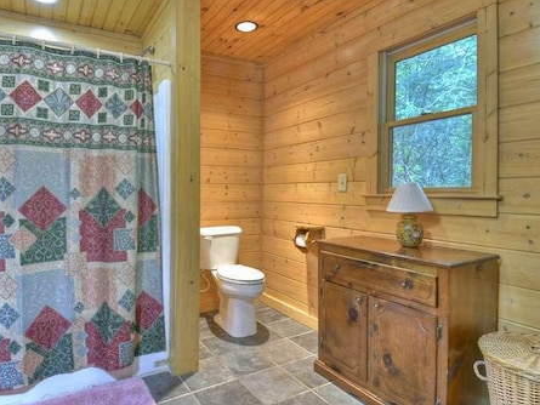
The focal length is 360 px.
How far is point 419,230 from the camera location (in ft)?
6.68

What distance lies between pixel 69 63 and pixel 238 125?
169 cm

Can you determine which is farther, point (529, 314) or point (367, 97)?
point (367, 97)

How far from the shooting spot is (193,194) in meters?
2.16

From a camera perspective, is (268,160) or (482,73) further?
(268,160)

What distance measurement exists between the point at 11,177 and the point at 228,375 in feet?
5.37

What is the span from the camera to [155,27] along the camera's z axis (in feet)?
7.97

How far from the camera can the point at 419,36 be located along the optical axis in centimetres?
223

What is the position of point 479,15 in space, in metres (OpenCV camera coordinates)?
(1.03, -0.94, 1.94)

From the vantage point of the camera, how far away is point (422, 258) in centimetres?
175

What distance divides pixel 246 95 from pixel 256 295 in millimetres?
1826

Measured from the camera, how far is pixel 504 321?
1888mm

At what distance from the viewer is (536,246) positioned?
5.84 ft

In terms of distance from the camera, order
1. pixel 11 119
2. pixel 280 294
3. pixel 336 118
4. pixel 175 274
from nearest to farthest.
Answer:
pixel 11 119 → pixel 175 274 → pixel 336 118 → pixel 280 294

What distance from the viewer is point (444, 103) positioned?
7.11 ft

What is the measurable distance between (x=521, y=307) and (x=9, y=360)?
247 cm

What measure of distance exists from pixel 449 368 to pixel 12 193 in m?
2.17

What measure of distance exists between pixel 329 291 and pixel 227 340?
3.09ft

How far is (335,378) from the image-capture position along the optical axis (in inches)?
84.6

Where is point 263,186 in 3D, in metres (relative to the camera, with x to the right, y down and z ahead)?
(-0.07, -0.16, 3.50)

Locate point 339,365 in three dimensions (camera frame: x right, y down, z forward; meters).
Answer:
(0.38, 0.93, 2.14)

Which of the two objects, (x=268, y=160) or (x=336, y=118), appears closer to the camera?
(x=336, y=118)

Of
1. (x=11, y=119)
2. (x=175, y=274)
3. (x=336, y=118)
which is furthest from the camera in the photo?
(x=336, y=118)
